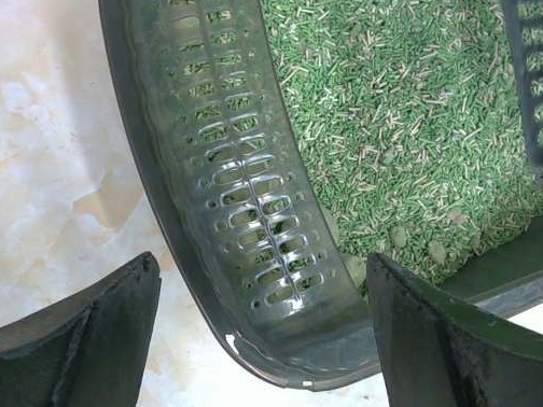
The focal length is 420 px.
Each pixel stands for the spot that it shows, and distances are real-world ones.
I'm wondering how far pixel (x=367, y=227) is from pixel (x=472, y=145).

Best guess: 84 millimetres.

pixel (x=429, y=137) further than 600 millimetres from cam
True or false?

false

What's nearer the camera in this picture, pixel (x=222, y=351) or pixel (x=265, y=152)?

The nearer one is pixel (x=265, y=152).

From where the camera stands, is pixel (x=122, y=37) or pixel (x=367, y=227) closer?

Pixel (x=122, y=37), by the look of it.

